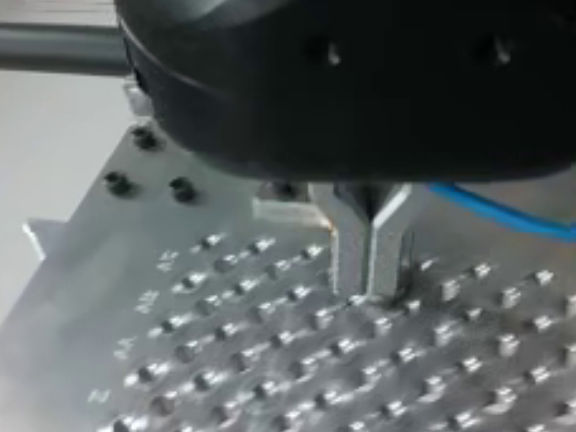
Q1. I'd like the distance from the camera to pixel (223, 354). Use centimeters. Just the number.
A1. 25.4

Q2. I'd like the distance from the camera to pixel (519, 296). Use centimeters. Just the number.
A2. 25.3

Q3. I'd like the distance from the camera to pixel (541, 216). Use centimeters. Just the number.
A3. 27.8

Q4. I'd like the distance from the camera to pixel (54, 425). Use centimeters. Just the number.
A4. 24.5

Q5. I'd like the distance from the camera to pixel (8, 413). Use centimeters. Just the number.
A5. 25.1

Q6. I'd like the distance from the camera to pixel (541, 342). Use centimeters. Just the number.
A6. 24.0

